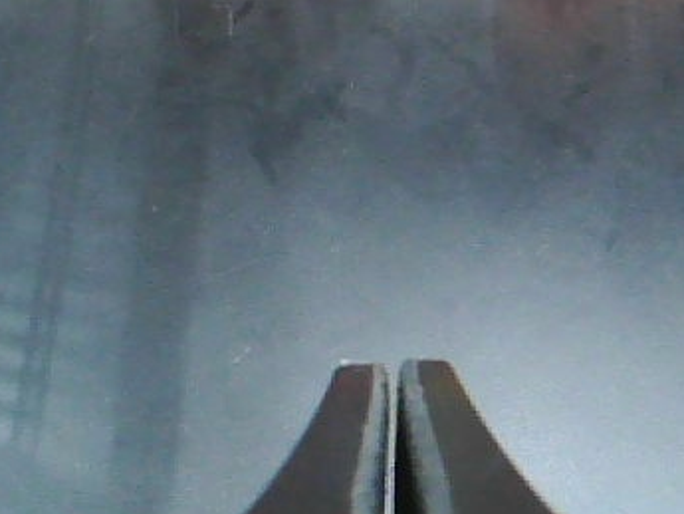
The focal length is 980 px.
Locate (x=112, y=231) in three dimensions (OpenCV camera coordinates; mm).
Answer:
(-119, -13, 516)

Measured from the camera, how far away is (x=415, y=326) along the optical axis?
0.487m

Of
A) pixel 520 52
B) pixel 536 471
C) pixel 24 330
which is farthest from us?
pixel 520 52

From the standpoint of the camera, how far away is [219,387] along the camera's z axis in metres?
0.479

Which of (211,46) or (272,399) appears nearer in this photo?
(272,399)

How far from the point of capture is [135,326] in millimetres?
493

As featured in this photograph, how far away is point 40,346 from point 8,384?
22mm

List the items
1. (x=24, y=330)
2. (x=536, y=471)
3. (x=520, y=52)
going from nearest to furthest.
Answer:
(x=536, y=471), (x=24, y=330), (x=520, y=52)

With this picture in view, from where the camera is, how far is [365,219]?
1.681 ft

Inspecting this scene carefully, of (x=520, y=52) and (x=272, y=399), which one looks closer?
(x=272, y=399)

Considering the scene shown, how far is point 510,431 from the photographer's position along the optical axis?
46.4cm

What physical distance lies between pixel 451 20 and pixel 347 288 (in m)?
0.177

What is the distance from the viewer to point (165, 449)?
0.468m

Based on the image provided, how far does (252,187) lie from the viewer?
0.523m

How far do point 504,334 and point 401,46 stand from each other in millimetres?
180

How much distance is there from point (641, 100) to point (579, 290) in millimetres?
121

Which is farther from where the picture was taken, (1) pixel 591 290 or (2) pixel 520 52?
(2) pixel 520 52

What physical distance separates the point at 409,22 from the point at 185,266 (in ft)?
0.631

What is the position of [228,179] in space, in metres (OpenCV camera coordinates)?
(-0.060, -0.041, 0.526)

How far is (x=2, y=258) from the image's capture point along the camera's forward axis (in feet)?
1.680

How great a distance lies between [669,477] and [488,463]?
392mm

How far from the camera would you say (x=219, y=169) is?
0.528 m

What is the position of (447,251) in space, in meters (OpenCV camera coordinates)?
(0.054, -0.003, 0.503)
